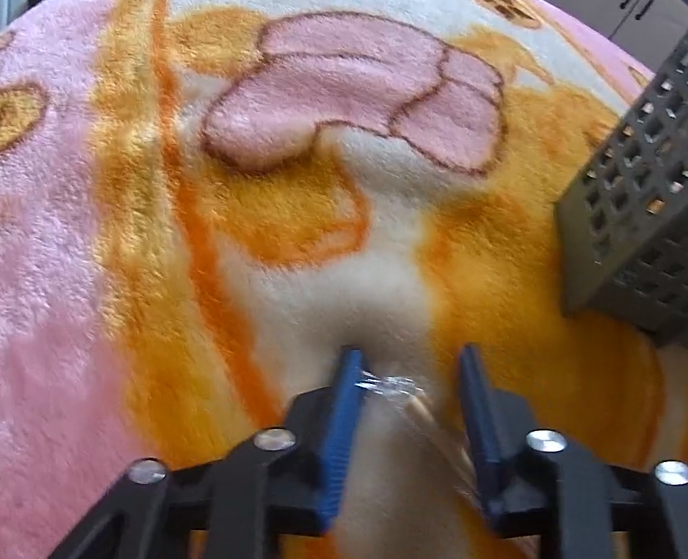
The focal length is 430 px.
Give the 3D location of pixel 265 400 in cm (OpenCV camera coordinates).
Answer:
(-2.1, 3.2, 10.9)

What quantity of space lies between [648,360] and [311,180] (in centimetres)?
16.1

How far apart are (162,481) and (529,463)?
0.228ft

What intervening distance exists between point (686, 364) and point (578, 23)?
1.504ft

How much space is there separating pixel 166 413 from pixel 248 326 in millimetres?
34

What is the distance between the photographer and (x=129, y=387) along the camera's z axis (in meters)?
0.10

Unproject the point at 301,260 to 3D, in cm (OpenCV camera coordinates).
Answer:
(-1.3, -0.6, 13.3)

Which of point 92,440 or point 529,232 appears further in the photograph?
point 529,232

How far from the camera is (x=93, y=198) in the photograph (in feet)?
0.41

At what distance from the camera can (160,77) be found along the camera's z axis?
0.16 metres

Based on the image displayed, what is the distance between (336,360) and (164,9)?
208 millimetres

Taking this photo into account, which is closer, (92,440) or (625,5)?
(92,440)

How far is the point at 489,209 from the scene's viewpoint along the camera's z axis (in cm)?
16.6

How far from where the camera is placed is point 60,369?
3.80 inches

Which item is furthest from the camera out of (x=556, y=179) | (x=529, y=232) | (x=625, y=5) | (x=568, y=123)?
(x=625, y=5)

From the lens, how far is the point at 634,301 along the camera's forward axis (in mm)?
143

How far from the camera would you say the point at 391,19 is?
0.24 m

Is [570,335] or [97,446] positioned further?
[570,335]

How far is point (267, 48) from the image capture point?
18.6 centimetres

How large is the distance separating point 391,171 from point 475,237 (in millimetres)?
41

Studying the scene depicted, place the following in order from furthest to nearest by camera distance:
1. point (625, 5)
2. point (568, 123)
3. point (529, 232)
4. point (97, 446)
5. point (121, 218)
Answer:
1. point (625, 5)
2. point (568, 123)
3. point (529, 232)
4. point (121, 218)
5. point (97, 446)

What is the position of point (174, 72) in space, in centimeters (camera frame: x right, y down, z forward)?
(-7.7, -8.9, 16.2)

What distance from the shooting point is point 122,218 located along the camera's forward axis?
12.4 centimetres
